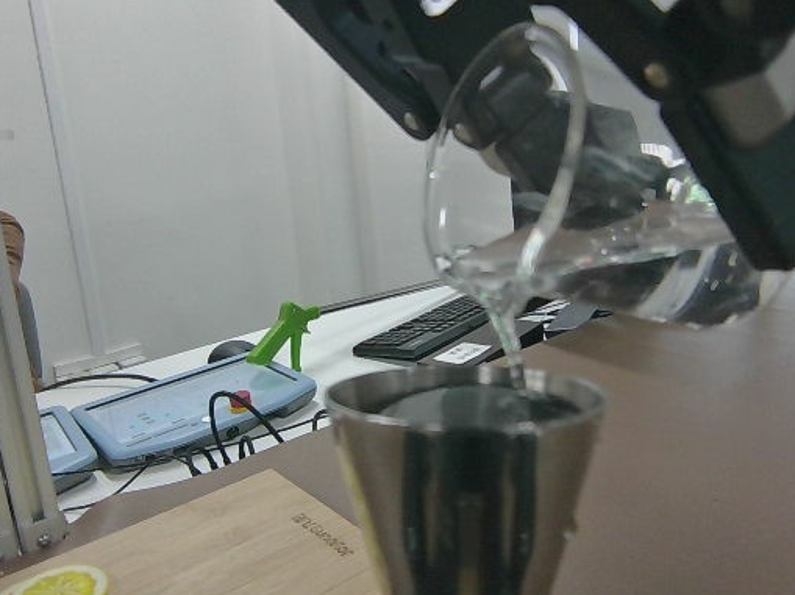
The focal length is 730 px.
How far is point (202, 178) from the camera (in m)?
2.66
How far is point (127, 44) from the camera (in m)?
2.45
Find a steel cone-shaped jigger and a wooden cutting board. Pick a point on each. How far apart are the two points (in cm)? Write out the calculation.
Steel cone-shaped jigger: pixel (466, 467), depth ≈ 10.7 cm
Wooden cutting board: pixel (253, 561), depth ≈ 49.3 cm
Offset in the image plane ≈ 20.2 cm
Depth offset = 49.3 - 10.7 = 38.6 cm
Total distance = √(offset in the image plane² + depth offset²) = √(20.2² + 38.6²) = 43.6 cm
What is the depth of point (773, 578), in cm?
45.6
